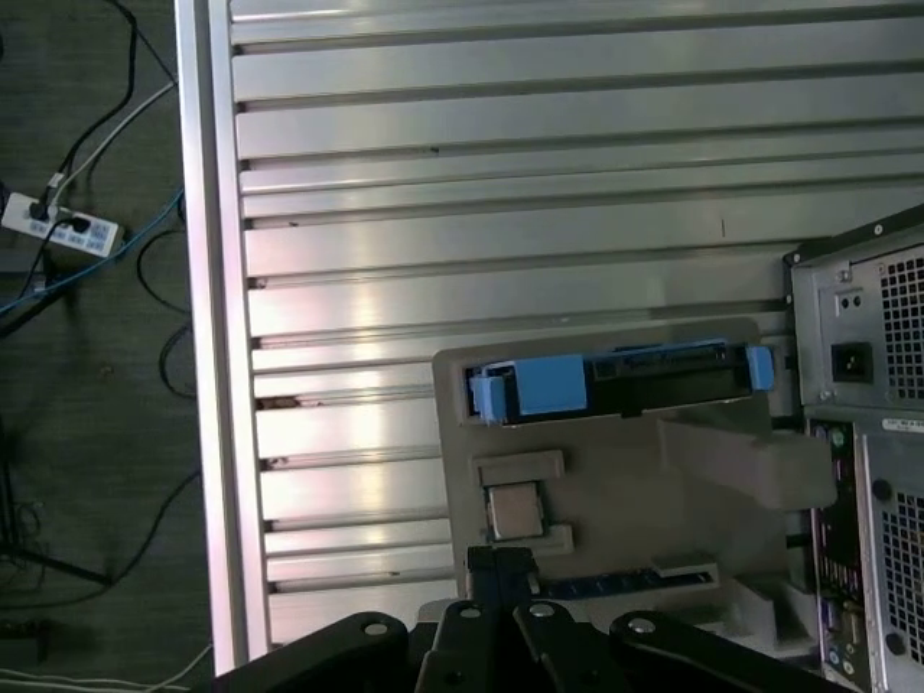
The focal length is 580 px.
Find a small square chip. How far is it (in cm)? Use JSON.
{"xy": [513, 508], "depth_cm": 35.9}
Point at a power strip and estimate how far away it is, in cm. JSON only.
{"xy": [59, 234], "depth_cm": 118.6}
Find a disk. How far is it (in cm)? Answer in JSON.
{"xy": [621, 381], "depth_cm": 22.4}
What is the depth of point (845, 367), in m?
0.351
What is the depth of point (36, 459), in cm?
118.1
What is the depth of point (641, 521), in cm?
37.0
